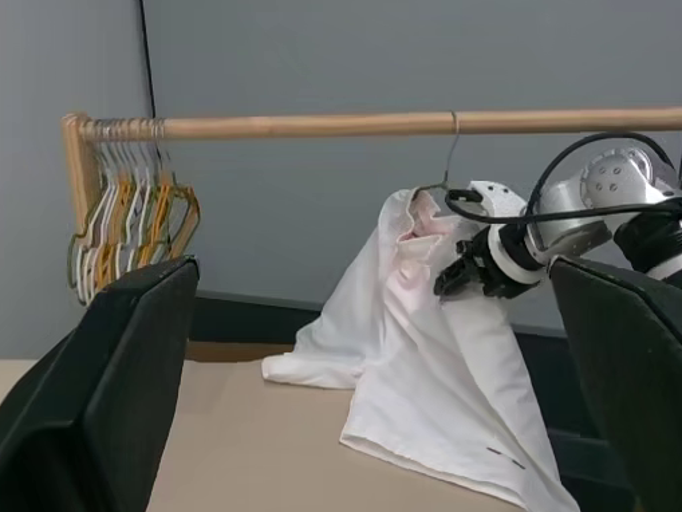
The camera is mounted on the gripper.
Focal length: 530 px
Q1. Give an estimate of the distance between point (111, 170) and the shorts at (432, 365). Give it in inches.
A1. 18.4 inches

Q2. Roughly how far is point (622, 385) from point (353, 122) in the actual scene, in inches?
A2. 23.5 inches

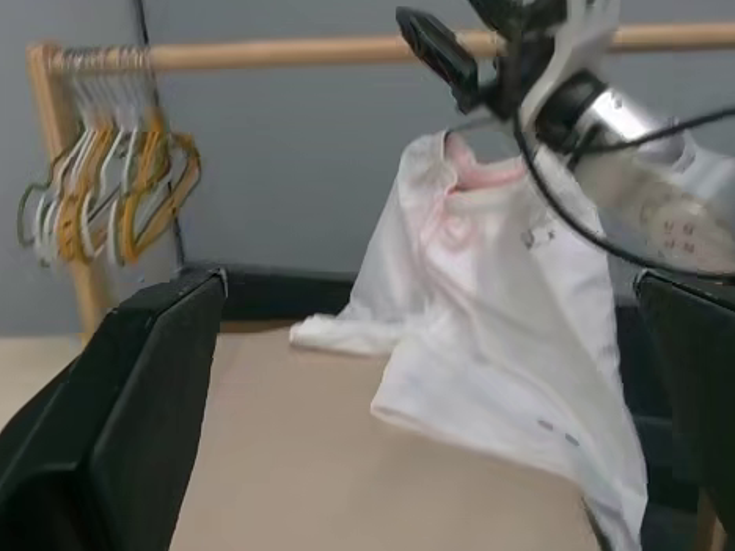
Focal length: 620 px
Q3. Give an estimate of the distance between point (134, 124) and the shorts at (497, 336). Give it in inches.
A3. 17.1 inches

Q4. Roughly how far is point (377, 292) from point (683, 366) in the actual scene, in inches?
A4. 24.5 inches

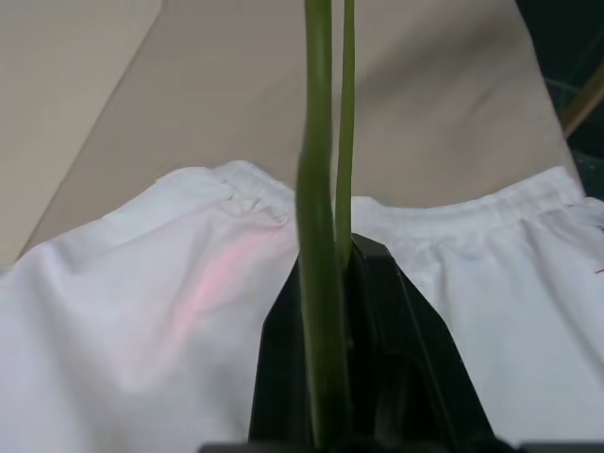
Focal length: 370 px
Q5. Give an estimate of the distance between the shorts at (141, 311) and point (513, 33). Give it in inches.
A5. 16.8 inches

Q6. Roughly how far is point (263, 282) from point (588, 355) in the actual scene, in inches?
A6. 7.0 inches

